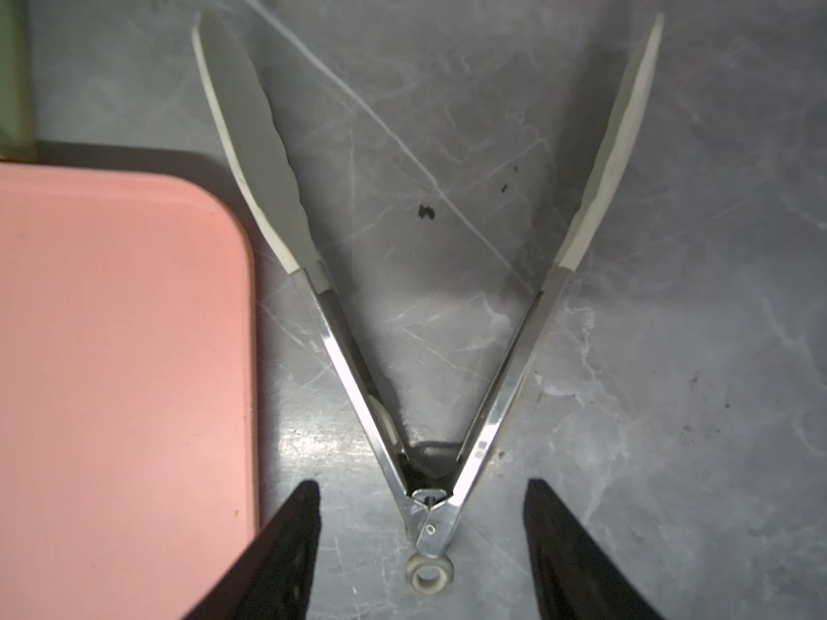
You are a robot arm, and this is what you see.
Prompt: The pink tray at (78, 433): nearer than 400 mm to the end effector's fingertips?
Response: yes

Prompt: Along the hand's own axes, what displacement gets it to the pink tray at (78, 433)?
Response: left: 165 mm; down: 43 mm; forward: 63 mm

